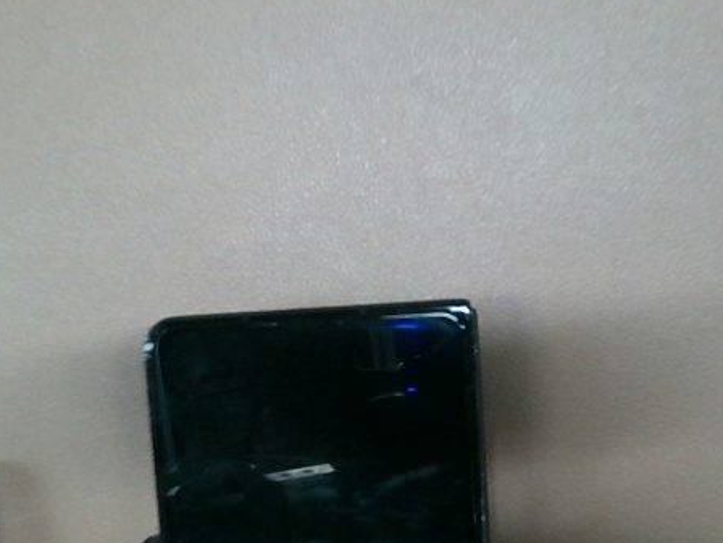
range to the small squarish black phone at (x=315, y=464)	12.3cm
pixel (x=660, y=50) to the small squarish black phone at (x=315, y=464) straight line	11.1cm
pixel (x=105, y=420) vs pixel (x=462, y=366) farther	pixel (x=105, y=420)
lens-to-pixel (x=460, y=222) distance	13.6cm
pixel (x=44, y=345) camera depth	14.5cm
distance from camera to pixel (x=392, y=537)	12.2cm
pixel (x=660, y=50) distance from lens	13.3cm
